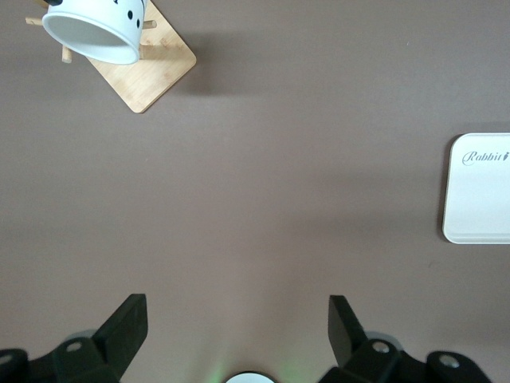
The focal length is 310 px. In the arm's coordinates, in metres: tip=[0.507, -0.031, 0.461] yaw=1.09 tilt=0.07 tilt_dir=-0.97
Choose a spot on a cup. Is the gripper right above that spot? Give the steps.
Cup: pixel (85, 31)
Where the gripper would land: (260, 191)
Error right in the picture: about -0.190 m
Error up in the picture: about 0.221 m
Picture right, in the arm's axes = (cos(yaw), sin(yaw)) = (cos(1.09), sin(1.09)) = (0.462, 0.887)
Picture up, in the arm's axes = (-sin(yaw), cos(yaw)) = (-0.887, 0.462)
Move = error right * picture right + error up * picture up = -0.190 * (0.462, 0.887) + 0.221 * (-0.887, 0.462) = (-0.284, -0.066) m
Goal = tip + move = (0.507, -0.031) + (-0.284, -0.066) = (0.223, -0.097) m
Length of the move = sqrt((-0.284)^2 + (-0.066)^2) = 0.292 m
Lined up (within 0.02 m)? 0.292 >= 0.02, so no
